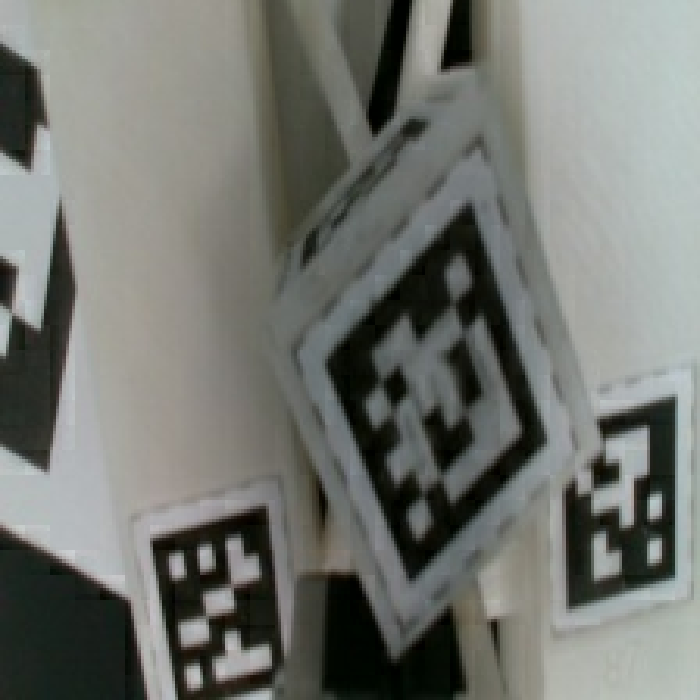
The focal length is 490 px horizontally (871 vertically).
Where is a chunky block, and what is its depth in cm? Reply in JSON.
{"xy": [423, 354], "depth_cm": 5.9}
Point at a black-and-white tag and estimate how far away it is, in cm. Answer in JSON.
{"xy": [620, 529], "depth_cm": 8.7}
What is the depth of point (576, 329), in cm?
8.2
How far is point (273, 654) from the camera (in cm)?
8.8
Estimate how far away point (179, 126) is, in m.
0.076
